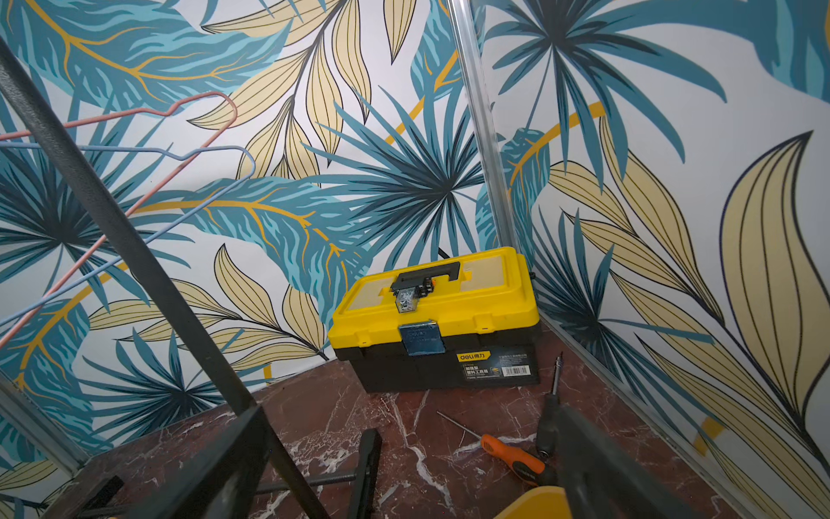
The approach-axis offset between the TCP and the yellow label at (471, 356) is 0.298 meters.
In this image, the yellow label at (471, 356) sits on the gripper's right.
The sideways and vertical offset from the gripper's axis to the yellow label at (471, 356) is 0.102 meters right and 0.265 meters down.
